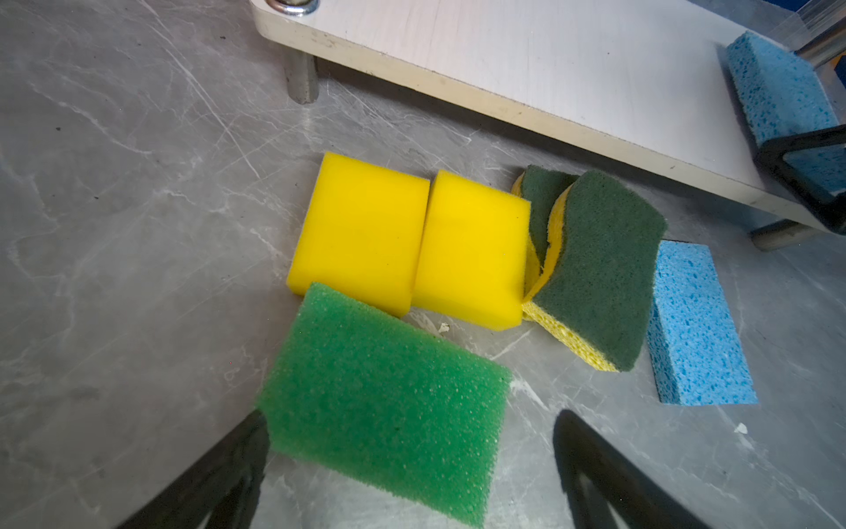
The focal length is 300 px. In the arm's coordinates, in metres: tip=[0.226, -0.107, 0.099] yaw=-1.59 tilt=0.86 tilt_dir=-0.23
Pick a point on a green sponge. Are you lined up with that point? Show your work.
Green sponge: at (384, 393)
Where the gripper would land if lowered vertically: (385, 415)
Gap right in the image ≈ 0.000 m
Gap up in the image ≈ 0.008 m
Image right, in the arm's axes = (cos(yaw), sin(yaw)) = (cos(-1.59), sin(-1.59)) = (-0.019, -1.000)
Image up, in the arm's axes = (-sin(yaw), cos(yaw)) = (1.000, -0.019)
Move = gap right × image right + gap up × image up = 0.000 × (-0.019, -1.000) + 0.008 × (1.000, -0.019) = (0.008, 0.000) m
Target = tip + move = (0.226, -0.107) + (0.008, 0.000) = (0.234, -0.107) m
Distance to move = √(0.008² + 0.000²) = 0.008 m
Lined up (within 0.02 m)? 0.008 < 0.02, so yes
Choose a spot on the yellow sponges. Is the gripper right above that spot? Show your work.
Yellow sponges: at (361, 238)
Where the gripper would land if lowered vertically: (385, 415)
Gap right in the image ≈ -0.014 m
Gap up in the image ≈ 0.089 m
Image right, in the arm's axes = (cos(yaw), sin(yaw)) = (cos(-1.59), sin(-1.59)) = (-0.019, -1.000)
Image up, in the arm's axes = (-sin(yaw), cos(yaw)) = (1.000, -0.019)
Move = gap right × image right + gap up × image up = -0.014 × (-0.019, -1.000) + 0.089 × (1.000, -0.019) = (0.089, 0.012) m
Target = tip + move = (0.226, -0.107) + (0.089, 0.012) = (0.315, -0.095) m
Distance to move = √(0.089² + 0.012²) = 0.090 m
Lined up (within 0.02 m)? 0.090 ≥ 0.02, so no
